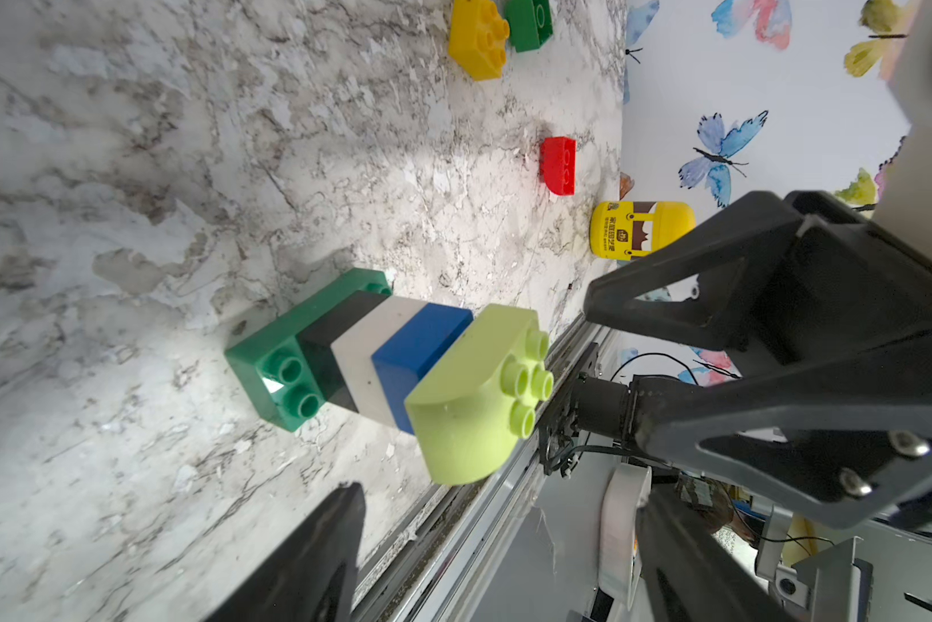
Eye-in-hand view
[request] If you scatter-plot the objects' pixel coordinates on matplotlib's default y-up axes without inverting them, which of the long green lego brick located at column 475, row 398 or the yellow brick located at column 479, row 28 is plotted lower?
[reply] the yellow brick
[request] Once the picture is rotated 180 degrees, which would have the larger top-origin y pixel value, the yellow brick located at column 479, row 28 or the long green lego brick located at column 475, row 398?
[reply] the yellow brick
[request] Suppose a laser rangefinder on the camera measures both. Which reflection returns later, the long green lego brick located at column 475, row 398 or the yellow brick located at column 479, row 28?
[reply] the yellow brick
